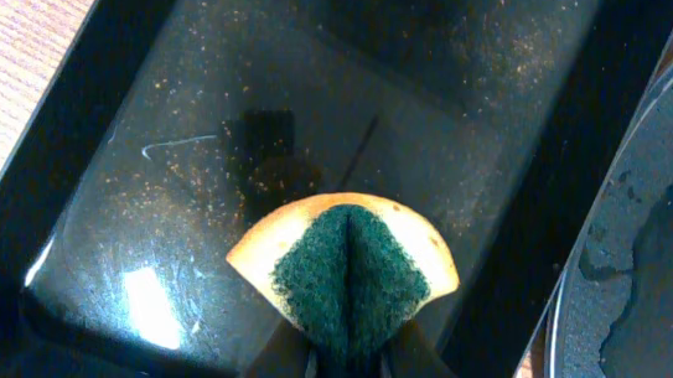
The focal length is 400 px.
What's the minimum gripper opening that fits around the sponge at [345, 259], in mm? Answer in a sentence.

I'd say 33 mm.

i need the depth for the sponge at [345, 259]
Use mm. Tell me briefly.

Roughly 79 mm from the viewpoint.

